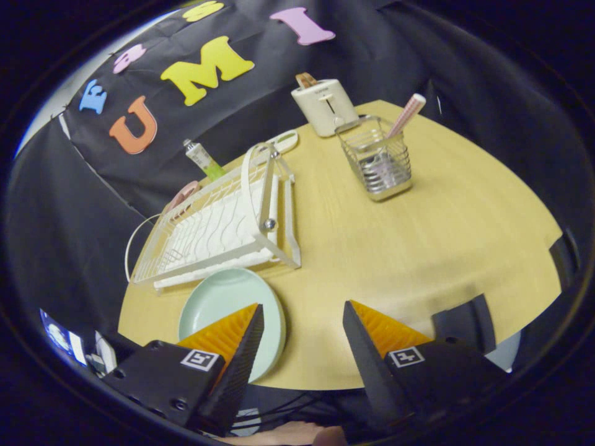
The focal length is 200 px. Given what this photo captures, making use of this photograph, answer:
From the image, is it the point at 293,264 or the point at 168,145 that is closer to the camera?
the point at 293,264

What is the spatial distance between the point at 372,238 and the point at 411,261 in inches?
2.31

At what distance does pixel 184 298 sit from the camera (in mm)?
322

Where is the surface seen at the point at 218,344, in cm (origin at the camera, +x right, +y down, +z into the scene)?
(-4.1, 7.0, 7.7)

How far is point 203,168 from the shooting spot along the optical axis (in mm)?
606

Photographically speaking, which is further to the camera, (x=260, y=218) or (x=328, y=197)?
(x=328, y=197)

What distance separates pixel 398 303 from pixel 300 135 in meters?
0.645

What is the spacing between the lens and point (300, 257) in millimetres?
247

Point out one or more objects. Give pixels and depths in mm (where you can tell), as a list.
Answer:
- white toaster [325,105]: 400 mm
- square metal wire basket [378,158]
- pink-handled spoon [406,114]: 147 mm
- pale wooden desk [396,248]: 197 mm
- round mint-green plate [223,297]: 258 mm
- white wire dish rack [217,229]

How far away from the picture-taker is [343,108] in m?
0.404

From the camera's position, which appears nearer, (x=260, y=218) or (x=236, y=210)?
(x=260, y=218)

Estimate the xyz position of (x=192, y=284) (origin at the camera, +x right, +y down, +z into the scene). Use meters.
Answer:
(-0.207, 0.136, 0.335)

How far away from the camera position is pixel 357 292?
0.606 ft

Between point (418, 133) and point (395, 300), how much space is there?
1.382 feet

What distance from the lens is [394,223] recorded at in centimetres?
22.1

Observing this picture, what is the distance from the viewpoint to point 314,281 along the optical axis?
0.218m

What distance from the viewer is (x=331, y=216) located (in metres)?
0.279

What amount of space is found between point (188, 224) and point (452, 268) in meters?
0.557
